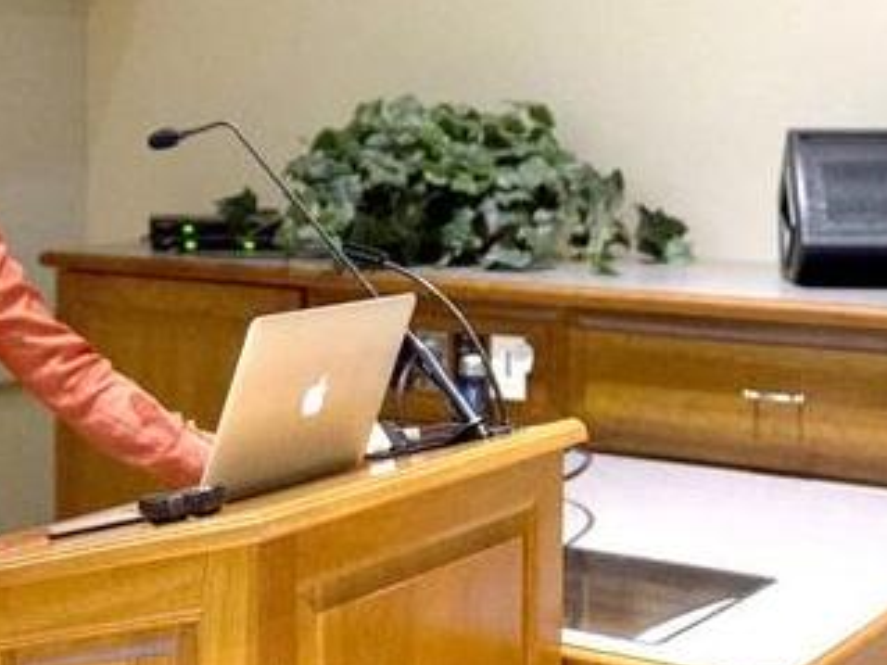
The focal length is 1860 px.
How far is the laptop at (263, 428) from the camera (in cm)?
168.0
